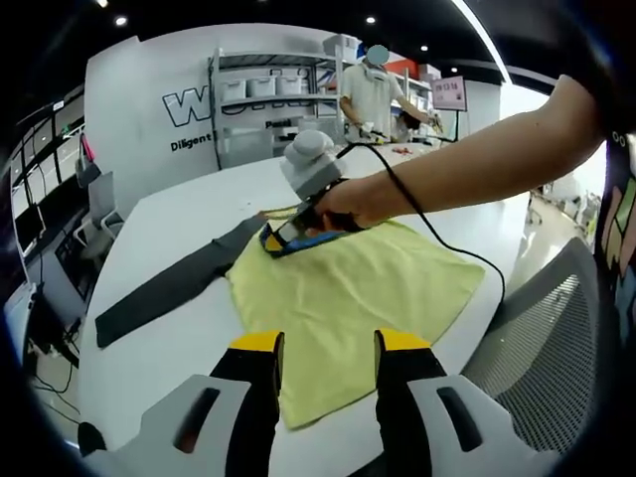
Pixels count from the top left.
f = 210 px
Prompt: How far off is the white table at [179, 219] from whoever took this picture?
Options: 1.077 m | 0.513 m | 0.245 m | 0.117 m
Response: 0.513 m

Prompt: Give the 3D distance separating the white table at [179, 219] and the yellow garment at [358, 288].
Options: 1.014 m | 0.537 m
Response: 0.537 m

Prompt: how far away is the yellow garment at [358, 288] from the camera in this shot
Options: 0.286 m | 0.158 m
Response: 0.286 m

Prompt: What's the length of the vector from the person at [372, 88] to the dark grey strip at [169, 288]?
Options: 3.397 m | 1.659 m
Response: 1.659 m

Prompt: How far does the person at [372, 88] lie from the point of view of this shot?
Options: 1.253 m | 12.281 m | 2.681 m | 5.738 m
Response: 1.253 m

Prompt: Estimate the distance from the camera to the dark grey strip at [169, 288].
Options: 0.108 m | 0.281 m | 0.174 m
Response: 0.281 m

Prompt: Which one is closer up, the point at [320, 385] or the point at [328, 276]?
Options: the point at [320, 385] | the point at [328, 276]
Response: the point at [320, 385]

